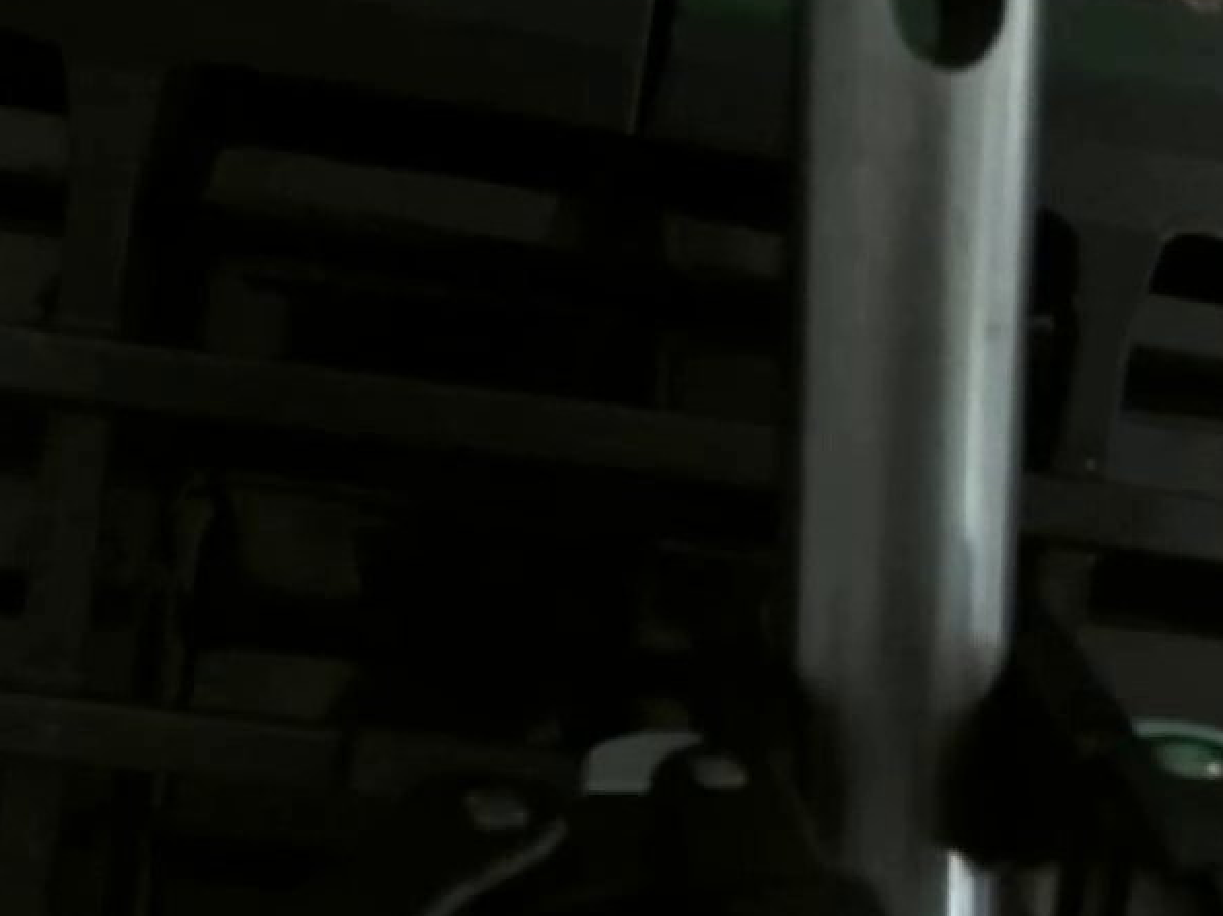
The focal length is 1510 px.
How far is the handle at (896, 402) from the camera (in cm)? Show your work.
Actual size ≈ 2.4 cm
Edge pixels: (800, 399), (1022, 408)
Apparent size = sqrt((1022 - 800)^2 + (408 - 399)^2) = 222 px
Depth = focal length * actual size / apparent size = 1510 * 2.4 / 222 = 16.3 cm
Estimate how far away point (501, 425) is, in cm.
21.7
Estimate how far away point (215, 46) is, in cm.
21.1
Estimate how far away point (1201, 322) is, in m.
0.269
